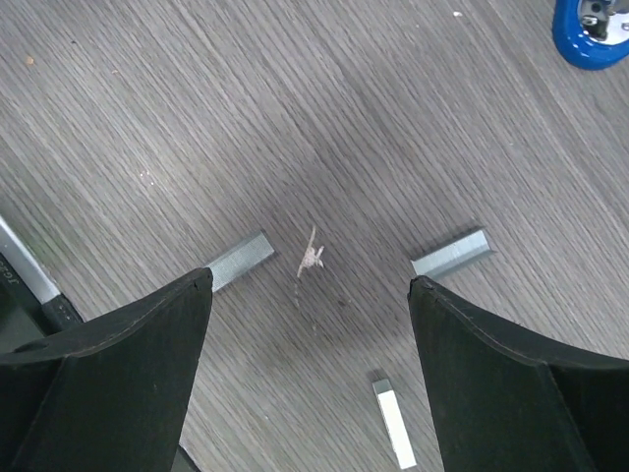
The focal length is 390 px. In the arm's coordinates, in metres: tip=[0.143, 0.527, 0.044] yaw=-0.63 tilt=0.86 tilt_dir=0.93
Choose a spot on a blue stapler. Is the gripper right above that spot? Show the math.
Blue stapler: pixel (591, 29)
Spot straight below the gripper: (309, 275)
Error right in the image ≈ 0.119 m
Error up in the image ≈ 0.105 m
Image right, in the arm's axes = (cos(yaw), sin(yaw)) = (cos(-0.63), sin(-0.63)) = (0.808, -0.589)
Image up, in the arm's axes = (-sin(yaw), cos(yaw)) = (0.589, 0.808)
Move = error right × image right + error up × image up = 0.119 × (0.808, -0.589) + 0.105 × (0.589, 0.808) = (0.158, 0.015) m
Target = tip + move = (0.143, 0.527) + (0.158, 0.015) = (0.301, 0.542) m
Length of the move = √(0.158² + 0.015²) = 0.159 m
Lined up (within 0.02 m)? 0.159 ≥ 0.02, so no
